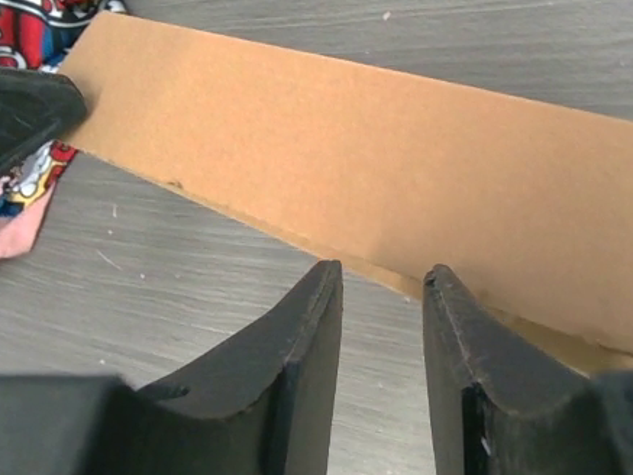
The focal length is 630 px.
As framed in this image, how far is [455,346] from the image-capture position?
0.093m

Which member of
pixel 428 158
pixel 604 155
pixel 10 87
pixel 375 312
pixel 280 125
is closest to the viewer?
pixel 604 155

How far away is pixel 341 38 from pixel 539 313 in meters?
0.334

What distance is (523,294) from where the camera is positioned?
149 millimetres

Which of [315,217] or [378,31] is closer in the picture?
[315,217]

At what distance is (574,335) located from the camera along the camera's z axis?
0.458ft

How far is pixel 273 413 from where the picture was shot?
0.238ft

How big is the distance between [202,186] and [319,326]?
0.118m

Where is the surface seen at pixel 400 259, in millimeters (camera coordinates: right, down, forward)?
(23, 6, 169)

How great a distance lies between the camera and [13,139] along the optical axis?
248 mm

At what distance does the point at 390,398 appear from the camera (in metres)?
0.372

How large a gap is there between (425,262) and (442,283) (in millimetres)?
40

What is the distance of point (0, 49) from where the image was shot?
57.0cm

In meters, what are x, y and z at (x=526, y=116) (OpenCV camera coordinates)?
(0.058, -0.033, 0.165)

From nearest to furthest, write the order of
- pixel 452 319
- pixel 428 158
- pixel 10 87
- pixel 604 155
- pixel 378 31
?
pixel 452 319 → pixel 604 155 → pixel 428 158 → pixel 10 87 → pixel 378 31

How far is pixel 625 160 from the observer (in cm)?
14.7

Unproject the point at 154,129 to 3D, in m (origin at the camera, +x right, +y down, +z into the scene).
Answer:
(-0.059, -0.040, 0.238)

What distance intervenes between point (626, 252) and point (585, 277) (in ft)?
0.036

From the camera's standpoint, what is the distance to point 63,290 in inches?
21.71

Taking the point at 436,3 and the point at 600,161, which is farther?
the point at 436,3

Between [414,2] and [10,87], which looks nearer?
[10,87]

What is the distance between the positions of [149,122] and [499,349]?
18.4cm

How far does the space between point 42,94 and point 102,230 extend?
0.995 ft
